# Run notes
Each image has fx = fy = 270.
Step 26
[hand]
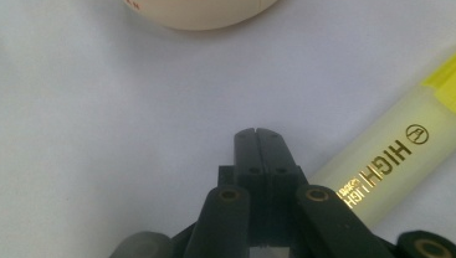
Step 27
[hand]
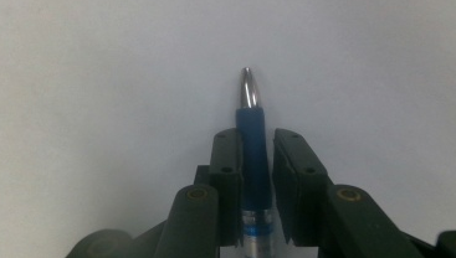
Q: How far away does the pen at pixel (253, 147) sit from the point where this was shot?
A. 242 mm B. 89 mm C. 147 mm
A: B. 89 mm
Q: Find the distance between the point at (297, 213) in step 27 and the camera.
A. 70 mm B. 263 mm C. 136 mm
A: A. 70 mm
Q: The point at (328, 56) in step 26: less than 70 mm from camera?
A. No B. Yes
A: A. No
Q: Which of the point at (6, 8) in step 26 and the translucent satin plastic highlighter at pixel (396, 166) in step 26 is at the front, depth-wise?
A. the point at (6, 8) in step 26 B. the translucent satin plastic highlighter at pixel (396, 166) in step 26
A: B. the translucent satin plastic highlighter at pixel (396, 166) in step 26
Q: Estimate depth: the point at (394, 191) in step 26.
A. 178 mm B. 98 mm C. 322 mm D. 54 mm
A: B. 98 mm
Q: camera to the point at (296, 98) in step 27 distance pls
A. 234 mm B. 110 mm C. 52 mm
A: B. 110 mm
